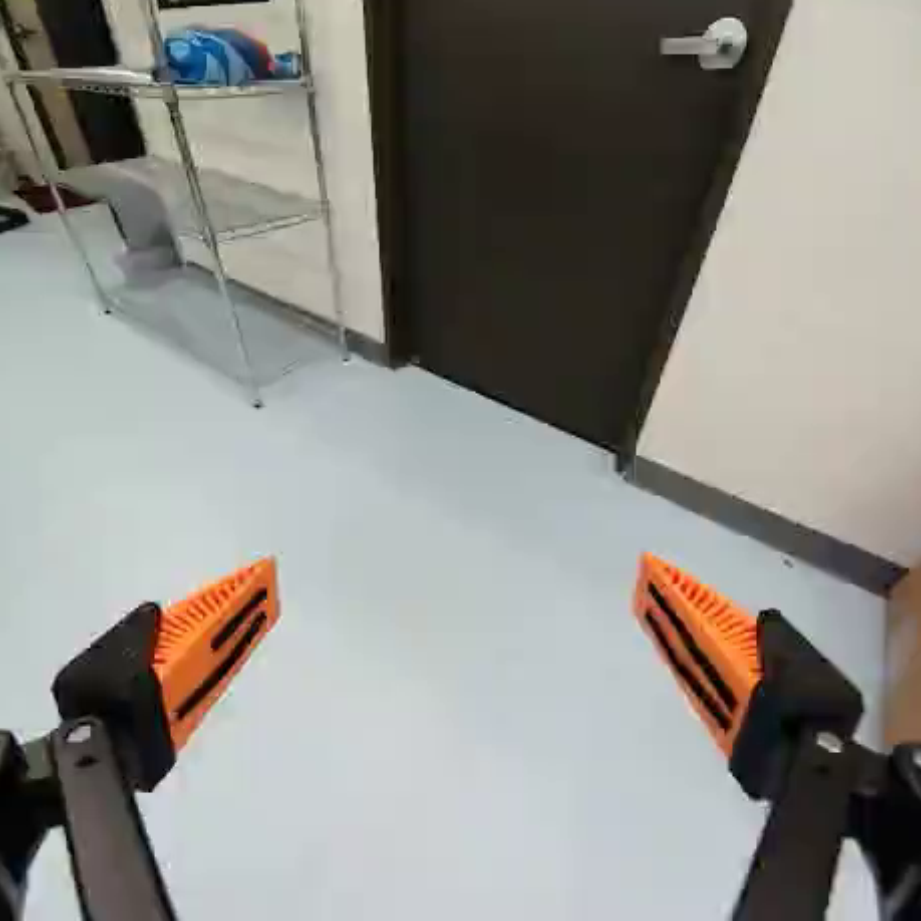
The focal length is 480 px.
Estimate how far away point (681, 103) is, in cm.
95.3
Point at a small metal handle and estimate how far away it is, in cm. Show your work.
Location: (719, 49)
Edge pixels: (661, 44), (747, 44)
Size in the image = 747 - 661 = 86 px
Real size ≈ 15.1 cm
Distance = focal length * real size / size in the image = 480 * 15.1 / 86 = 84.3 cm
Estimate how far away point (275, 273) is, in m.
2.010
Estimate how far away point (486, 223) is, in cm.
136.4
